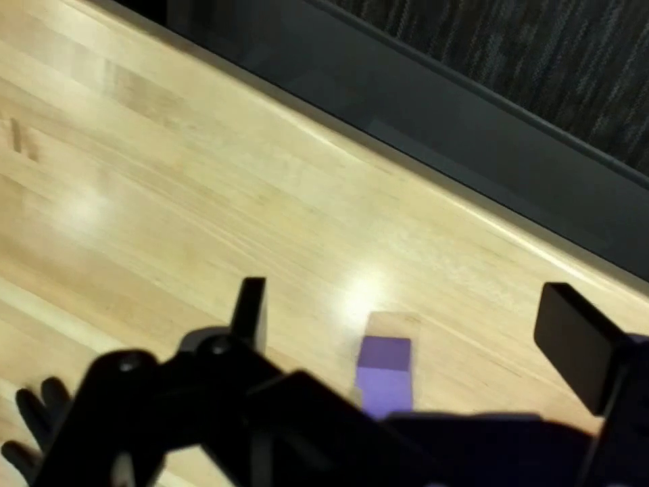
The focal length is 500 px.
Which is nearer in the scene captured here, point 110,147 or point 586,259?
point 586,259

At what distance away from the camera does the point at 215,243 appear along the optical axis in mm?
380

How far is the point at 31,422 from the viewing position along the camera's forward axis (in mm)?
493

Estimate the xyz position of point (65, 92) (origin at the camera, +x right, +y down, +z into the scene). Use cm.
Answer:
(-18.9, -11.0, 35.8)

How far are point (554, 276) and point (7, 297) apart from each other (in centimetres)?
47.0

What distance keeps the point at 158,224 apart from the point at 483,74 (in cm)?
106.5

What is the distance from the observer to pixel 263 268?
379 mm

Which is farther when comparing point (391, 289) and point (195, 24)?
point (195, 24)

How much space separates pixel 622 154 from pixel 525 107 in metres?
0.261

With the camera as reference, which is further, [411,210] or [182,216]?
[182,216]

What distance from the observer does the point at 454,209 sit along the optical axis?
12.91 inches

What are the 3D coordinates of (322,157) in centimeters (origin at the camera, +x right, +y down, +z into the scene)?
(-0.1, -5.8, 33.4)

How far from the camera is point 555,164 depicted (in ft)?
4.156

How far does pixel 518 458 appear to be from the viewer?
0.085m

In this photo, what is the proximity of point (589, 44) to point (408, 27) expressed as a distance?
414mm

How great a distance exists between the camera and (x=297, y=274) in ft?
1.229

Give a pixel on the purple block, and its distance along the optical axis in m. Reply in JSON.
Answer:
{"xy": [385, 385], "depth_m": 0.351}

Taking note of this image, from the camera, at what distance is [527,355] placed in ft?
1.183
